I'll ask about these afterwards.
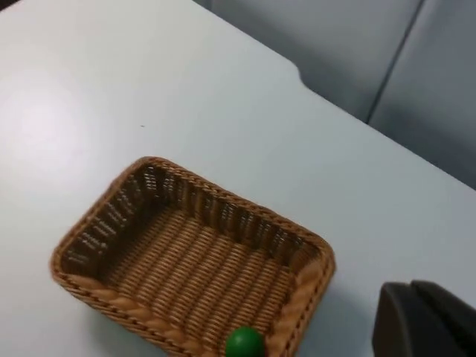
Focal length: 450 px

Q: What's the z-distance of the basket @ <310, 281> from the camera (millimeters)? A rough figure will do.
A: The distance from the camera to the basket @ <310, 281> is 519 millimetres.
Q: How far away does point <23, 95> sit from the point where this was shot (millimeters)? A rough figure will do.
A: Along the camera's viewing axis, point <23, 95> is 736 millimetres out.
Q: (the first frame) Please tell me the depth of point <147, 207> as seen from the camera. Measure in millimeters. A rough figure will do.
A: Relative to the camera, point <147, 207> sits at a depth of 627 millimetres.
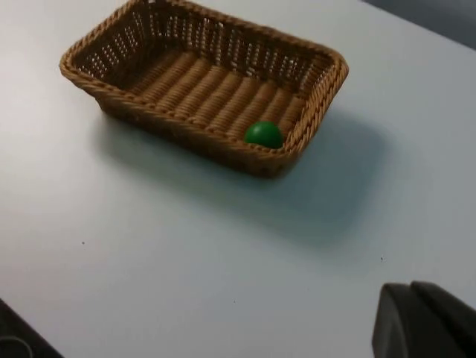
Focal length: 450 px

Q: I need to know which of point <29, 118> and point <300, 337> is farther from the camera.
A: Depth comparison of point <29, 118> and point <300, 337>: the farther is point <29, 118>.
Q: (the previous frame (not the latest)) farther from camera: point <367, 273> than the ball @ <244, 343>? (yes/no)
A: yes
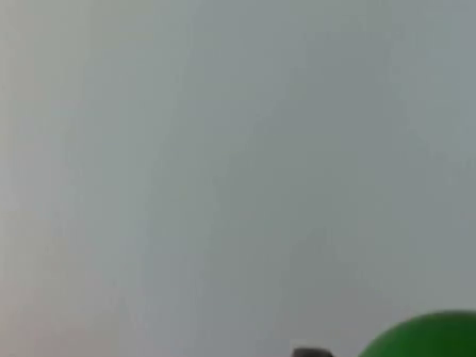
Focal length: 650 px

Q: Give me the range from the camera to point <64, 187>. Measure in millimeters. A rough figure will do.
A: In this image, the depth of point <64, 187> is roughly 341 millimetres.
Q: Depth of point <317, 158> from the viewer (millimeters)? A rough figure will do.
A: The camera is separated from point <317, 158> by 330 millimetres.
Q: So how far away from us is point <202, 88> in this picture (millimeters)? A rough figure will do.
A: Along the camera's viewing axis, point <202, 88> is 347 millimetres out.
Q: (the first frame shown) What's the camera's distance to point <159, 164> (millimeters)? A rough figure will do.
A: The range from the camera to point <159, 164> is 587 millimetres.
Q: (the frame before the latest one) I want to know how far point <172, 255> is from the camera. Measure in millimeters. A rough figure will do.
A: The distance between the lens and point <172, 255> is 439 millimetres.
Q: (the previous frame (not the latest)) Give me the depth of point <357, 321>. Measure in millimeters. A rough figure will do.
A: The camera is separated from point <357, 321> by 409 millimetres.
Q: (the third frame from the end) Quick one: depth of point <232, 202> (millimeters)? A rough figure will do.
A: From the look of it, point <232, 202> is 564 millimetres from the camera.
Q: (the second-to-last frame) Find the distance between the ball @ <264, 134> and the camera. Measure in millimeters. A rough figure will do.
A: Measured from the camera, the ball @ <264, 134> is 491 millimetres away.
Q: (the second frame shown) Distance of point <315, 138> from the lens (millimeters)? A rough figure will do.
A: From where the picture was taken, point <315, 138> is about 544 millimetres away.
